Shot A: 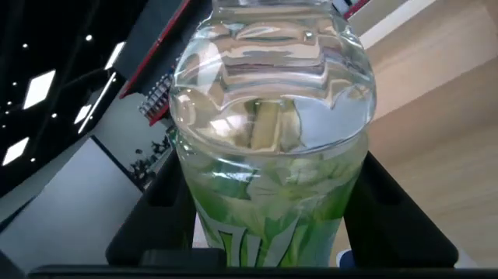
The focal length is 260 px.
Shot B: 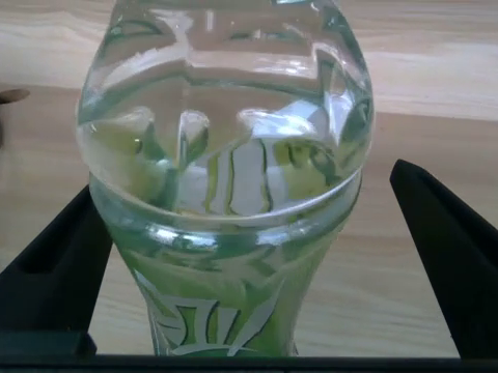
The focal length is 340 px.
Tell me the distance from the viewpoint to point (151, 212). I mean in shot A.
7.8 cm.
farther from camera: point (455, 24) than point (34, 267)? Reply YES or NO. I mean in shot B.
YES.
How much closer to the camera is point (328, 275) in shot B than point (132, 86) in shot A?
193.3 cm.
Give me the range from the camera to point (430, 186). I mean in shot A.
30.4 cm.
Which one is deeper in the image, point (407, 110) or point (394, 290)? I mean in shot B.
Point (407, 110).
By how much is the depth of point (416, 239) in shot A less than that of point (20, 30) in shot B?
35.9 cm.
